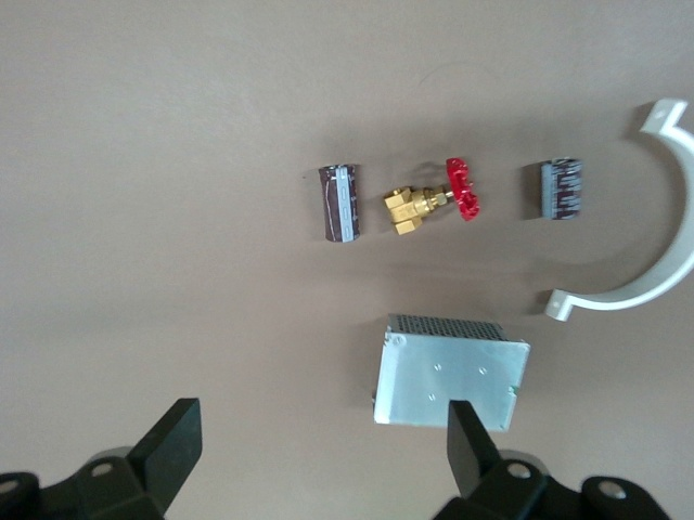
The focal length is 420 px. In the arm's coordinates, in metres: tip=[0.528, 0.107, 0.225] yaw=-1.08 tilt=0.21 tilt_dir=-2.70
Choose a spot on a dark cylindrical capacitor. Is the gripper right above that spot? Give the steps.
Dark cylindrical capacitor: at (338, 186)
Where the gripper would land: (341, 258)
Error right in the picture ≈ 0.001 m
Error up in the picture ≈ 0.068 m
Picture right, in the arm's axes = (cos(yaw), sin(yaw)) = (cos(-1.08), sin(-1.08)) = (0.471, -0.882)
Picture up, in the arm's axes = (-sin(yaw), cos(yaw)) = (0.882, 0.471)
Move = error right × picture right + error up × picture up = 0.001 × (0.471, -0.882) + 0.068 × (0.882, 0.471) = (0.060, 0.031) m
New position = tip + move = (0.528, 0.107) + (0.060, 0.031) = (0.588, 0.138) m
Distance to move = √(0.060² + 0.031²) = 0.068 m
Lined up (within 0.02 m)? 0.068 ≥ 0.02, so no
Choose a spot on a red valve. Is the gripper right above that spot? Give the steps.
Red valve: at (468, 206)
Where the gripper would land: (341, 258)
Error right in the picture ≈ 0.106 m
Error up in the picture ≈ 0.051 m
Picture right, in the arm's axes = (cos(yaw), sin(yaw)) = (cos(-1.08), sin(-1.08)) = (0.471, -0.882)
Picture up, in the arm's axes = (-sin(yaw), cos(yaw)) = (0.882, 0.471)
Move = error right × picture right + error up × picture up = 0.106 × (0.471, -0.882) + 0.051 × (0.882, 0.471) = (0.095, -0.069) m
New position = tip + move = (0.528, 0.107) + (0.095, -0.069) = (0.623, 0.038) m
Distance to move = √(0.095² + (-0.069)²) = 0.117 m
Lined up (within 0.02 m)? 0.117 ≥ 0.02, so no
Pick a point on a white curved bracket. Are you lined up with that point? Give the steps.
White curved bracket: at (676, 264)
Where the gripper would land: (341, 258)
Error right in the picture ≈ 0.297 m
Error up in the picture ≈ -0.006 m
Picture right, in the arm's axes = (cos(yaw), sin(yaw)) = (cos(-1.08), sin(-1.08)) = (0.471, -0.882)
Picture up, in the arm's axes = (-sin(yaw), cos(yaw)) = (0.882, 0.471)
Move = error right × picture right + error up × picture up = 0.297 × (0.471, -0.882) + (-0.006) × (0.882, 0.471) = (0.135, -0.265) m
New position = tip + move = (0.528, 0.107) + (0.135, -0.265) = (0.663, -0.158) m
Distance to move = √(0.135² + (-0.265)²) = 0.297 m
Lined up (within 0.02 m)? 0.297 ≥ 0.02, so no
